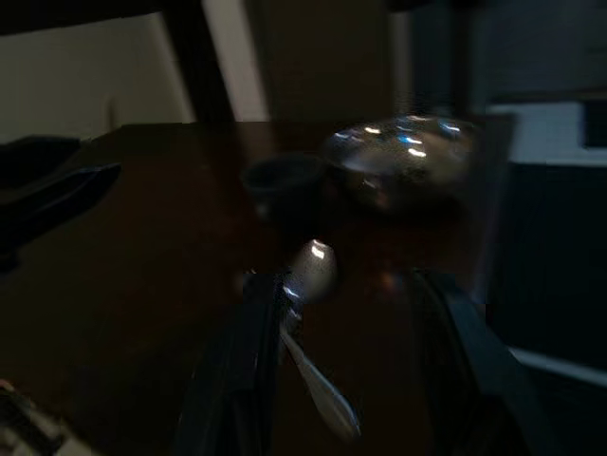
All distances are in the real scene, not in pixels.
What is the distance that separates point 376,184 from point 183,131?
0.723m

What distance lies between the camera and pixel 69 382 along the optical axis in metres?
0.300

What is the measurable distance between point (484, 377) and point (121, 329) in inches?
13.57

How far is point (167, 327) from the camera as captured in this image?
1.083 ft

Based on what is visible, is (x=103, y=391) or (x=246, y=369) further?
(x=103, y=391)

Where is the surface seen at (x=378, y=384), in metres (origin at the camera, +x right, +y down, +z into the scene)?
(0.046, 0.098, 0.234)

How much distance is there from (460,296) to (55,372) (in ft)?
1.132

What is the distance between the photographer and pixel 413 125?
0.457m

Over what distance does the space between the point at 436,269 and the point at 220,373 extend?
27.7 cm

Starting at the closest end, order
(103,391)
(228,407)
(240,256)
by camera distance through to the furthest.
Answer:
(228,407), (103,391), (240,256)

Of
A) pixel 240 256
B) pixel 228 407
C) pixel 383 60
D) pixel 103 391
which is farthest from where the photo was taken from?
pixel 383 60

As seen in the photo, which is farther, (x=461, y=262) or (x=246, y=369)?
(x=461, y=262)

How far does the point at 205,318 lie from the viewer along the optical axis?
1.077ft

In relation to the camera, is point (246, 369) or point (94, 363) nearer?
point (246, 369)

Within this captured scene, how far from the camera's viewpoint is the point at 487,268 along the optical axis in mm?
308

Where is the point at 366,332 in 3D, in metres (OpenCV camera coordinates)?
(0.044, 0.077, 0.273)

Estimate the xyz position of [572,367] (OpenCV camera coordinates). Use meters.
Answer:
(0.628, 0.336, 0.902)

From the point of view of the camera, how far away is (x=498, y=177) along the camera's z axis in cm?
41.9

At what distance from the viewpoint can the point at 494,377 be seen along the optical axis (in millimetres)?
68

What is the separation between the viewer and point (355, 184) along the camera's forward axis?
0.382 m

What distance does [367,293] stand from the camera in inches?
12.13

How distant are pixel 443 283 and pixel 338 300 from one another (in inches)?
8.72

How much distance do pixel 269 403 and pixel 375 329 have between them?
8.32 inches
